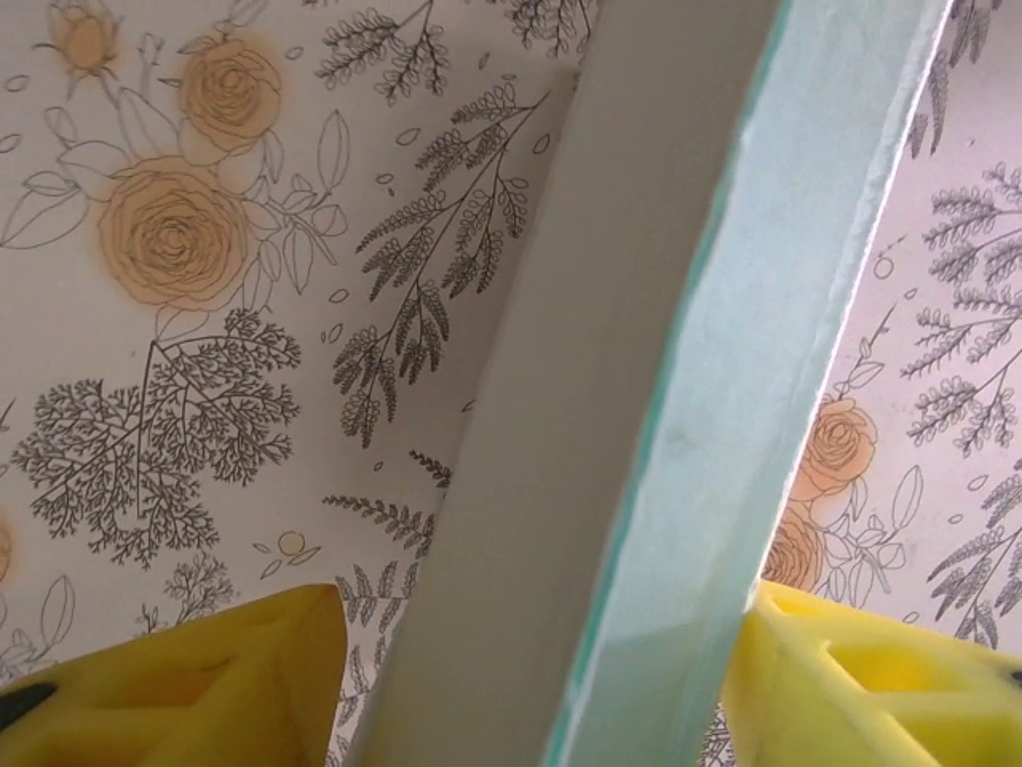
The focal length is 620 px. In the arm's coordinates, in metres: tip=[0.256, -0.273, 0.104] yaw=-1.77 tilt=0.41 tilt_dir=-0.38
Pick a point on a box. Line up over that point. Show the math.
Box: at (639, 400)
Where the gripper would land: (528, 612)
Offset right in the image: about 0.012 m
Offset up in the image: about 0.033 m
Image right, in the arm's axes = (cos(yaw), sin(yaw)) = (cos(-1.77), sin(-1.77)) = (-0.198, -0.980)
Image up, in the arm's axes = (-sin(yaw), cos(yaw)) = (0.980, -0.198)
Move = offset right * image right + offset up * image up = 0.012 * (-0.198, -0.980) + 0.033 * (0.980, -0.198) = (0.030, -0.018) m
New position = tip + move = (0.256, -0.273) + (0.030, -0.018) = (0.286, -0.291) m
Length of the move = sqrt(0.030^2 + (-0.018)^2) = 0.035 m
Already lined up (within 0.02 m)? 0.035 >= 0.02, so no
